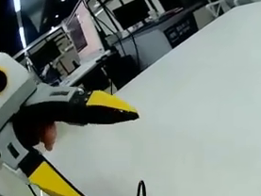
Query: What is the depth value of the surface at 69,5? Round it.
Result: approximately 179 inches
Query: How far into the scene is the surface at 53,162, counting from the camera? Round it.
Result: approximately 18 inches
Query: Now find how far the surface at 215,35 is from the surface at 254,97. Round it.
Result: approximately 18 inches
